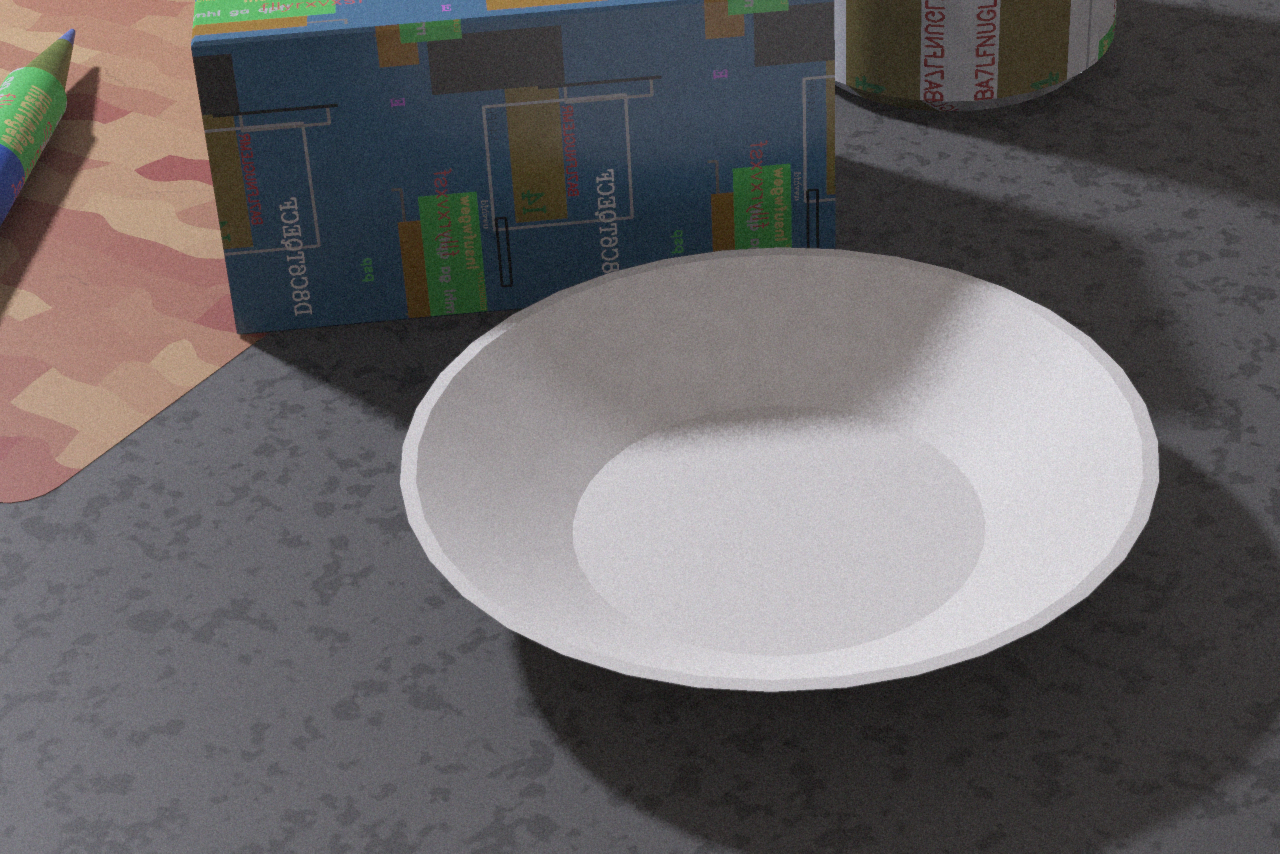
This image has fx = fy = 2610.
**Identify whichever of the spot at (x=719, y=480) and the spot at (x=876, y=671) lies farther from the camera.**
The spot at (x=719, y=480)

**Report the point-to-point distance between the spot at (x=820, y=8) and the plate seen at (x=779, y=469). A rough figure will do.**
10 cm

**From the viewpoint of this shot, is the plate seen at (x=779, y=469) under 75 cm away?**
Yep

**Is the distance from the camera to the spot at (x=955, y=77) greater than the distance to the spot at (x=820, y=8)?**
Yep

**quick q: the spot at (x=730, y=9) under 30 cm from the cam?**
Nope

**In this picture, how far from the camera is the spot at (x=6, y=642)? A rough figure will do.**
50 cm

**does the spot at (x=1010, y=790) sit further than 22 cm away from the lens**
Yep

